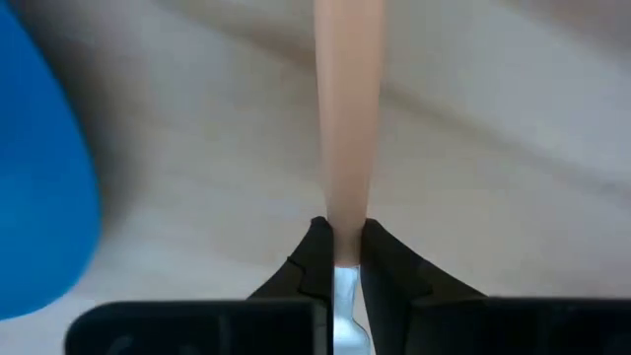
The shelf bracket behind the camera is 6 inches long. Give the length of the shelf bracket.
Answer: 6 inches
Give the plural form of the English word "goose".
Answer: Geese
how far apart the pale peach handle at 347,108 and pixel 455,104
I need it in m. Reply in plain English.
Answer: The distance is about 0.065 metres.
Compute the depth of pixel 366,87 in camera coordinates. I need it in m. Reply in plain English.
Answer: About 0.078 metres from the camera.
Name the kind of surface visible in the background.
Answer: A pale, blurry, wood-like surface
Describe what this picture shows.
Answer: A black gripper holds a long, pale peach handle with a shiny end, above a light surface with a rounded blue object at the left edge.
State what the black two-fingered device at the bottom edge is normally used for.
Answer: It is used to grasp and hold objects.
